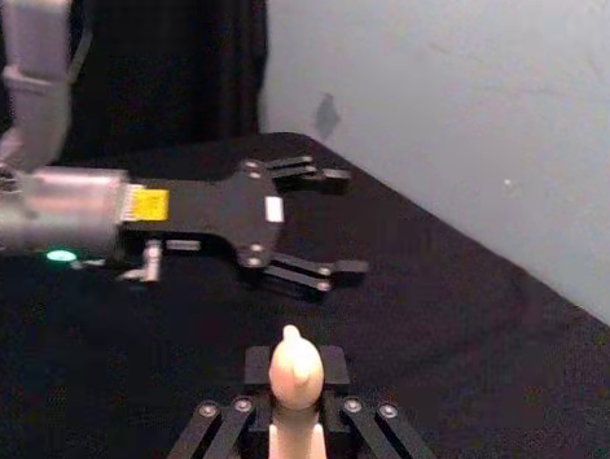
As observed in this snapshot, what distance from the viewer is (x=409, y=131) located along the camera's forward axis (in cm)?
61.8

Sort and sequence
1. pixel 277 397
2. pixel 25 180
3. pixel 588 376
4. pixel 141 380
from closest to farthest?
pixel 277 397 → pixel 25 180 → pixel 141 380 → pixel 588 376

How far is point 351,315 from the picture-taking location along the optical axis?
446 millimetres

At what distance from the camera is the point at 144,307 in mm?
439

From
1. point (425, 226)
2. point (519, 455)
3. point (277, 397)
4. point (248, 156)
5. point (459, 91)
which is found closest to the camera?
point (277, 397)

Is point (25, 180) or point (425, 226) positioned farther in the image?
point (425, 226)

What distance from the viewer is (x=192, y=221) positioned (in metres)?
0.305

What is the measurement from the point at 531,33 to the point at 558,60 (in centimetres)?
3.6

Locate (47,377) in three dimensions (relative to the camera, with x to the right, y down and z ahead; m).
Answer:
(-0.187, 0.108, 0.362)

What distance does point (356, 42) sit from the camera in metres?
0.667

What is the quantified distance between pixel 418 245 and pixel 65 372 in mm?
354

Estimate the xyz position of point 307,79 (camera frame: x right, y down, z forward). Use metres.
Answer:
(0.004, -0.238, 0.799)

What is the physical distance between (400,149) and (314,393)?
53.3cm

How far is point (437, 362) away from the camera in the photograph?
1.312ft

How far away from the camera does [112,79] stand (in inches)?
32.71

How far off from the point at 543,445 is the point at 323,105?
557 mm

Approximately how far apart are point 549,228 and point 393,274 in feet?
0.486

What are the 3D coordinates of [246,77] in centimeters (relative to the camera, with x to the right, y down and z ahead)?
(-10.6, -27.7, 90.8)

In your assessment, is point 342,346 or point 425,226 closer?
point 342,346

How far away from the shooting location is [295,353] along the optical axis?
0.143 meters

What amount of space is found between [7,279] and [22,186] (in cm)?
23.2

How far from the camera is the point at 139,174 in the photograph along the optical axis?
687mm
